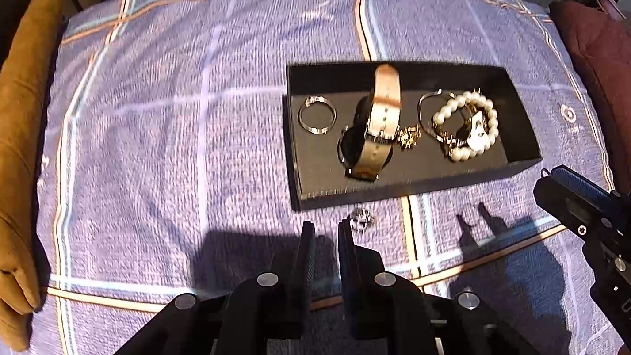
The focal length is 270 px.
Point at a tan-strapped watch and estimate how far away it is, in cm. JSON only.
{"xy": [385, 100], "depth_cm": 15.4}
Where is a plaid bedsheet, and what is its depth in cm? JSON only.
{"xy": [164, 192], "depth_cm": 17.1}
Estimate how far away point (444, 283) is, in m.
0.170
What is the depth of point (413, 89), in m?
0.225
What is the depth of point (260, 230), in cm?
17.2
